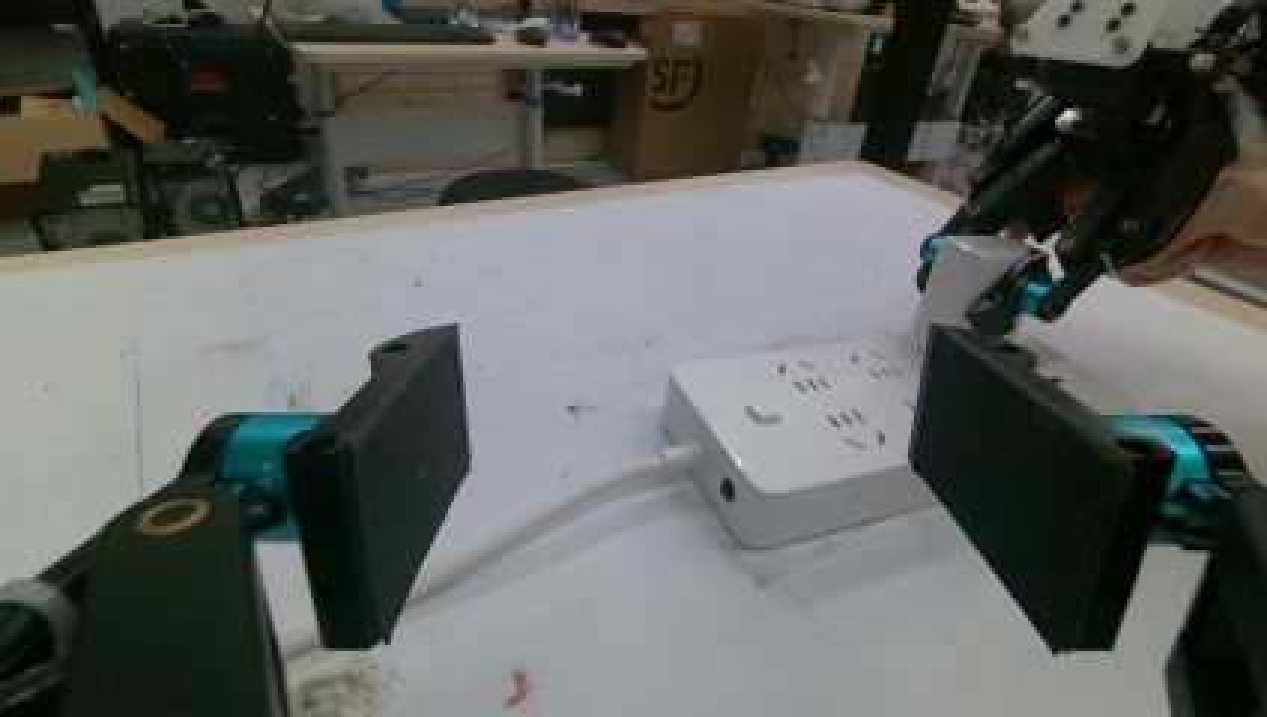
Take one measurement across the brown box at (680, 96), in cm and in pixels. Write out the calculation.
Physical size ≈ 58.0 cm
Endpoints: (613, 90), (747, 102)
Size in pixels = √((747 - 613)² + (102 - 90)²) = 135 px
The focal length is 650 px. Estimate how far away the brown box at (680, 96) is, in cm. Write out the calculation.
Distance from the camera = focal length × physical size / size in pixels = 650 × 58.0 / 135 = 279.3 cm
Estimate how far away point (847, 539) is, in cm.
25.7
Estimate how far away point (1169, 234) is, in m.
0.268
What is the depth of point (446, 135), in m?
1.854
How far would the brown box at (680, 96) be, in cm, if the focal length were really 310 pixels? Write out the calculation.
Distance from the camera = focal length × physical size / size in pixels = 310 × 58.0 / 135 = 133.2 cm
